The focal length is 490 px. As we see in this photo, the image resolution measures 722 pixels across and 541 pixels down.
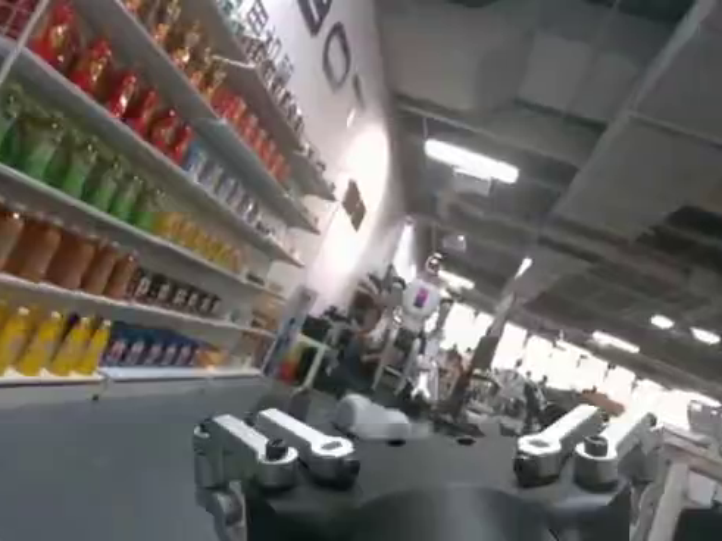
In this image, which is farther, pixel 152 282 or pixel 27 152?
pixel 152 282

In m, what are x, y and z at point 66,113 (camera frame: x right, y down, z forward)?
(-0.936, -0.499, 1.633)

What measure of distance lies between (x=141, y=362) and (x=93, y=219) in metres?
1.036

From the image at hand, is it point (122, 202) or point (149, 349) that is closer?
point (122, 202)

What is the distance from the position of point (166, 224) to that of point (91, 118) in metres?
0.717

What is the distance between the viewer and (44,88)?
1.464m

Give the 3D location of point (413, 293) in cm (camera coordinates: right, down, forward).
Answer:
(43.8, 18.6, 396.5)

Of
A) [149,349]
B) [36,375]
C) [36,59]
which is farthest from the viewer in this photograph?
[149,349]

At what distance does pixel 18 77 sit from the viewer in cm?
142.7

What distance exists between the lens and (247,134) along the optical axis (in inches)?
99.66

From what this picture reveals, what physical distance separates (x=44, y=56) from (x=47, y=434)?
1.215 meters

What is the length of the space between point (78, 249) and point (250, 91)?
125.0 cm

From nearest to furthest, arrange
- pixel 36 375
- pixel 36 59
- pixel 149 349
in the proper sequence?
pixel 36 59 → pixel 36 375 → pixel 149 349

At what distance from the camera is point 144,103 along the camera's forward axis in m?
1.862

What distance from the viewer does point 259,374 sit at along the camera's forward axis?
4480 millimetres

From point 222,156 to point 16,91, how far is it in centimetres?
136.8

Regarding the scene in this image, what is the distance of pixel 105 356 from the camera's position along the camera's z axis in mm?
2345

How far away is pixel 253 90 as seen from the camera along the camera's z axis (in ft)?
8.560

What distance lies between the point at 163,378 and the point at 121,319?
57.7 cm

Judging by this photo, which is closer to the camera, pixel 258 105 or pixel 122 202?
pixel 122 202

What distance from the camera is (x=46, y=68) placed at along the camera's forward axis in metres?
1.346

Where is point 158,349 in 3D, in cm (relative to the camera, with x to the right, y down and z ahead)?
(-111.6, 43.5, 277.3)

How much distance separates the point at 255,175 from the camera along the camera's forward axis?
304.8cm
